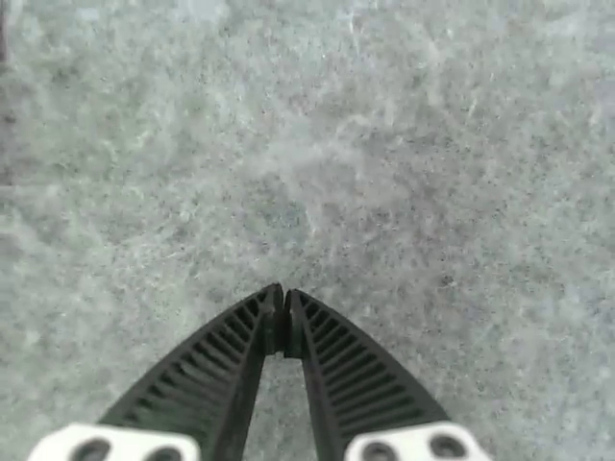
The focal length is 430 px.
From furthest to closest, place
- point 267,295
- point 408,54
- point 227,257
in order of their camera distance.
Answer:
point 408,54
point 227,257
point 267,295

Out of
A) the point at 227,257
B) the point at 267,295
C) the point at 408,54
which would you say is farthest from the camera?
the point at 408,54

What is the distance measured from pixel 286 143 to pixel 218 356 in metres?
0.085

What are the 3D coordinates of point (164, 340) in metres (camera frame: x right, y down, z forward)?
(-0.048, 0.035, 0.138)

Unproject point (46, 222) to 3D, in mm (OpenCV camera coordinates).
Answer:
(-86, -3, 139)

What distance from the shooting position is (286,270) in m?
0.148

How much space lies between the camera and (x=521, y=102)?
0.175 m

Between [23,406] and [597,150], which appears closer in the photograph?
[23,406]

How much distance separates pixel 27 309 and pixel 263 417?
0.080 metres

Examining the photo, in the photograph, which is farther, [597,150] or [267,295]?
[597,150]

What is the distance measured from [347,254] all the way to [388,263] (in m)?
0.015

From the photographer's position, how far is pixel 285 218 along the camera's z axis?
0.496 feet

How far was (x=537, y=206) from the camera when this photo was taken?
0.167 m

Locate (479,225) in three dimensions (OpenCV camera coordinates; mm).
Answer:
(60, -2, 162)

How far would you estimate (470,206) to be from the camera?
16.3cm

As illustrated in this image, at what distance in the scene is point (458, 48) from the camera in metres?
0.175

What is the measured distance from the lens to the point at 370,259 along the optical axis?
0.501ft

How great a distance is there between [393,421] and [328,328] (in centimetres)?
3.5

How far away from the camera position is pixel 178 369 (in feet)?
0.309

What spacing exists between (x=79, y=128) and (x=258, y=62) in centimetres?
6.6

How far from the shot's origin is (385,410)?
0.275 feet

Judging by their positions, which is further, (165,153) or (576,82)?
(576,82)

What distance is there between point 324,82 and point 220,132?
0.143 feet
